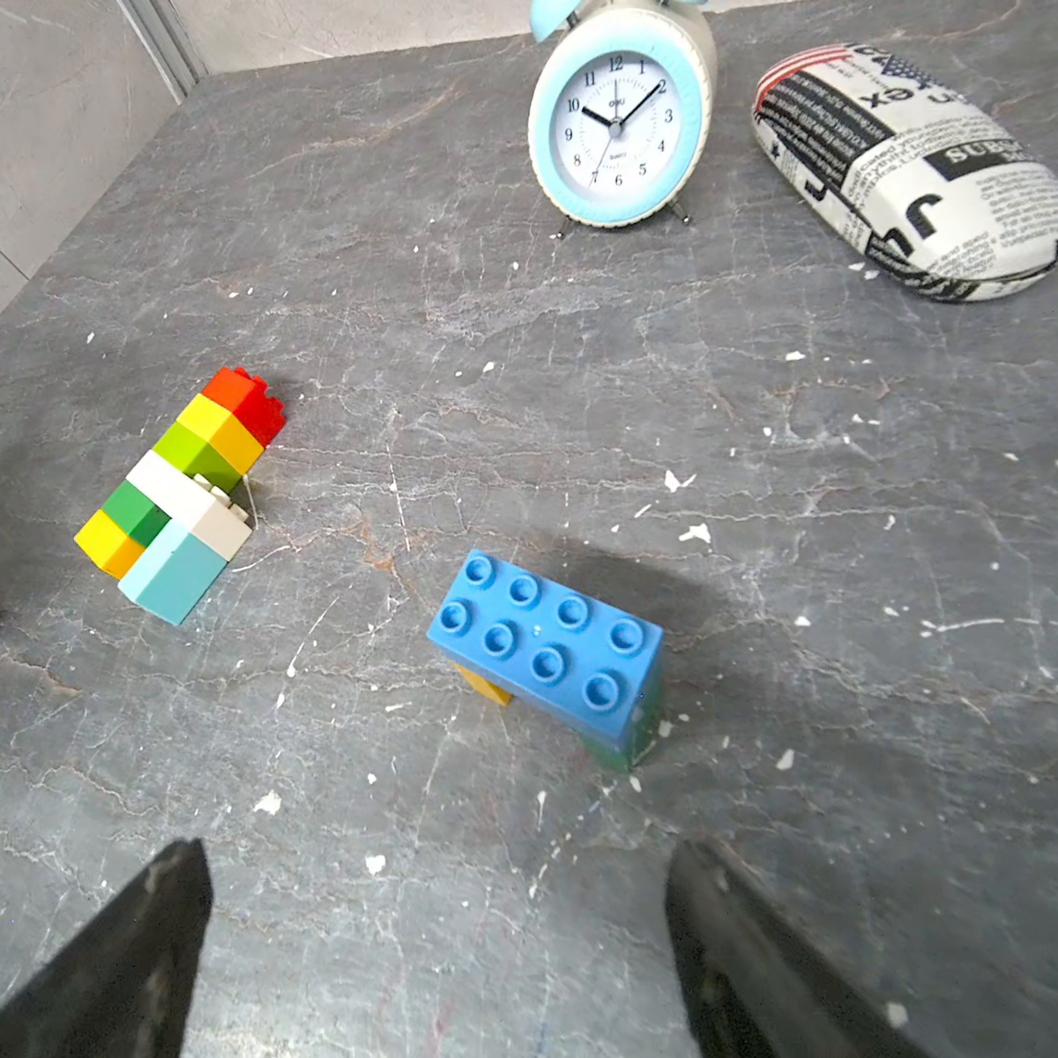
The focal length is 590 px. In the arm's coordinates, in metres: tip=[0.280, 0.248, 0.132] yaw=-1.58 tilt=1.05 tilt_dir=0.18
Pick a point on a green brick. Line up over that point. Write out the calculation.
Green brick: pixel (189, 453)
Spot straight below the gripper: (558, 900)
Gap right in the picture: about -0.164 m
Gap up in the picture: about 0.180 m
Picture right, in the arm's axes = (cos(yaw), sin(yaw)) = (cos(-1.58), sin(-1.58)) = (-0.009, -1.000)
Picture up, in the arm's axes = (-sin(yaw), cos(yaw)) = (1.000, -0.009)
Move = gap right * picture right + gap up * picture up = -0.164 * (-0.009, -1.000) + 0.180 * (1.000, -0.009) = (0.181, 0.162) m
Target = tip + move = (0.280, 0.248) + (0.181, 0.162) = (0.461, 0.410) m
Distance to move = sqrt(0.181^2 + 0.162^2) = 0.243 m
Lined up before the move (within 0.02 m)? 0.243 >= 0.02, so no
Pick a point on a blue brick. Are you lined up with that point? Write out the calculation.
Blue brick: pixel (560, 648)
Spot straight below the gripper: (558, 900)
Gap right in the picture: about 0.013 m
Gap up in the picture: about 0.056 m
Picture right, in the arm's axes = (cos(yaw), sin(yaw)) = (cos(-1.58), sin(-1.58)) = (-0.009, -1.000)
Picture up, in the arm's axes = (-sin(yaw), cos(yaw)) = (1.000, -0.009)
Move = gap right * picture right + gap up * picture up = 0.013 * (-0.009, -1.000) + 0.056 * (1.000, -0.009) = (0.056, -0.014) m
Target = tip + move = (0.280, 0.248) + (0.056, -0.014) = (0.336, 0.234) m
Distance to move = sqrt(0.056^2 + (-0.014)^2) = 0.058 m
Lined up (within 0.02 m)? 0.058 >= 0.02, so no
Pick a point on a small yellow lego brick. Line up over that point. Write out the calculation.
Small yellow lego brick: pixel (101, 538)
Spot straight below the gripper: (558, 900)
Gap right in the picture: about -0.205 m
Gap up in the picture: about 0.141 m
Picture right, in the arm's axes = (cos(yaw), sin(yaw)) = (cos(-1.58), sin(-1.58)) = (-0.009, -1.000)
Picture up, in the arm's axes = (-sin(yaw), cos(yaw)) = (1.000, -0.009)
Move = gap right * picture right + gap up * picture up = -0.205 * (-0.009, -1.000) + 0.141 * (1.000, -0.009) = (0.143, 0.204) m
Target = tip + move = (0.280, 0.248) + (0.143, 0.204) = (0.423, 0.452) m
Distance to move = sqrt(0.143^2 + 0.204^2) = 0.249 m
Lined up before the move (within 0.02 m)? 0.249 >= 0.02, so no
